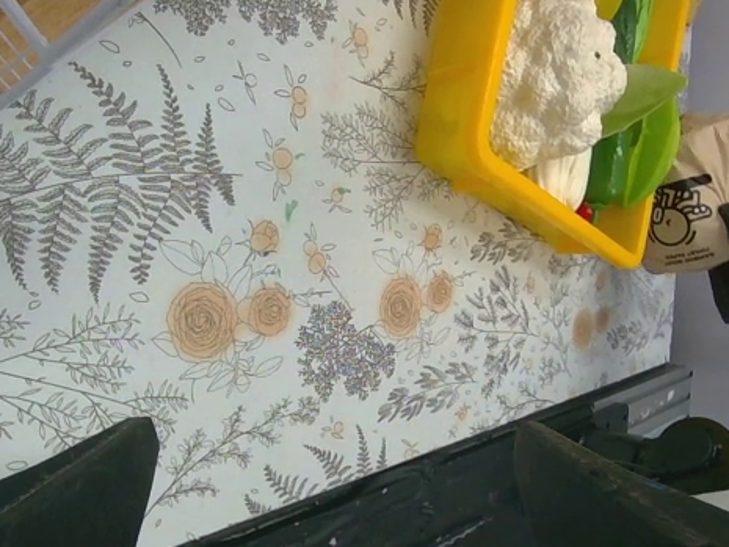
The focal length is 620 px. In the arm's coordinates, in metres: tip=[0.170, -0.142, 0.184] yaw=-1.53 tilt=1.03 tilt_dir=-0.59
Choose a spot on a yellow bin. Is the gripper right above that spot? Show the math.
Yellow bin: at (478, 3)
Going straight down, the gripper lands at: (70, 367)
Offset right in the picture ~ 0.226 m
Offset up in the picture ~ 0.204 m
Picture right, in the arm's axes = (cos(yaw), sin(yaw)) = (cos(-1.53), sin(-1.53)) = (0.041, -0.999)
Picture up, in the arm's axes = (-sin(yaw), cos(yaw)) = (0.999, 0.041)
Move = offset right * picture right + offset up * picture up = 0.226 * (0.041, -0.999) + 0.204 * (0.999, 0.041) = (0.213, -0.217) m
New position = tip + move = (0.170, -0.142) + (0.213, -0.217) = (0.383, -0.359) m
Distance to move = sqrt(0.213**2 + (-0.217)**2) = 0.304 m
Lined up (within 0.02 m)? 0.304 >= 0.02, so no
